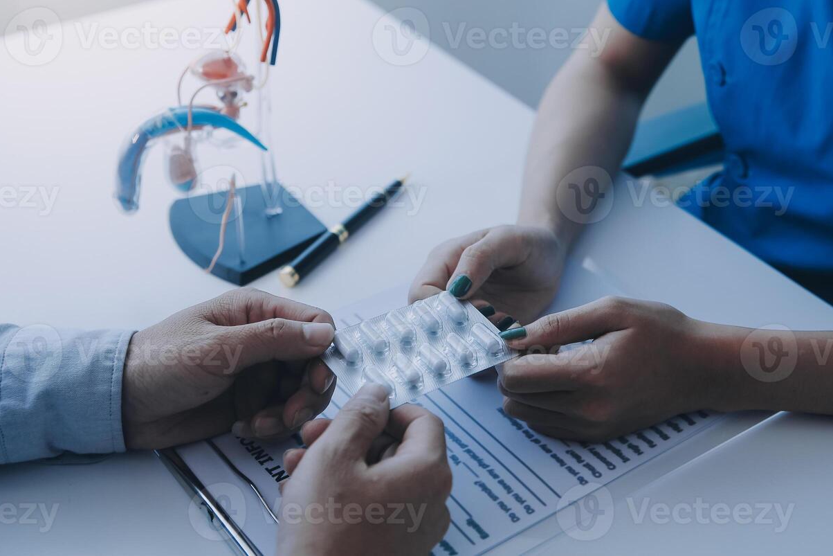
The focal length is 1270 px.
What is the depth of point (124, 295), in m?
0.897
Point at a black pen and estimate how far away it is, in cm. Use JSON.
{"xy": [337, 235], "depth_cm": 94.7}
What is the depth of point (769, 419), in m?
0.817
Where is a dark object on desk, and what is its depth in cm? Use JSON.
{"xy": [258, 232], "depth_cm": 95.3}
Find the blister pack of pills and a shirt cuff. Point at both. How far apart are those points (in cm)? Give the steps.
Blister pack of pills: at (418, 347), depth ~ 79.5 cm
Shirt cuff: at (61, 392), depth ~ 77.5 cm
Gap across the image ~ 21.8 cm
Depth gap = 79.5 - 77.5 = 2.0 cm
Distance = sqrt(gap across the image**2 + depth gap**2) = sqrt(21.8**2 + 2.0**2) = 21.9 cm
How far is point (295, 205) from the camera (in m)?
0.982
